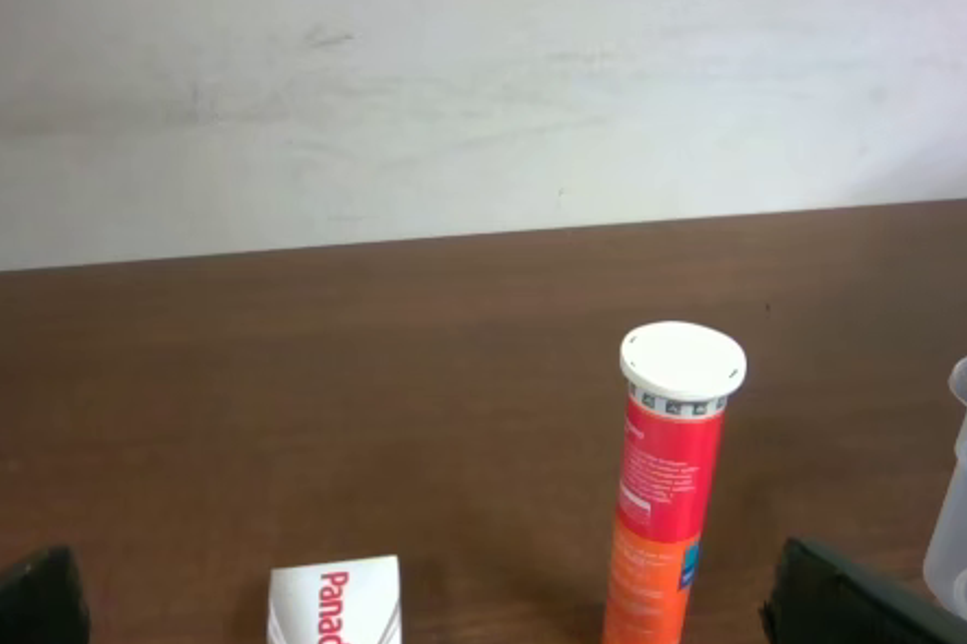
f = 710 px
1. how far to the white box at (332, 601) from gripper tips in each direction
left by 3.6 centimeters, down by 13.3 centimeters, forward by 12.0 centimeters
2. How far across, left or right, is the white cap from the jaws?
right by 7.1 centimeters
3. Quick check: fingertips to the white cap, along the approach axis, how far?
10.5 centimeters
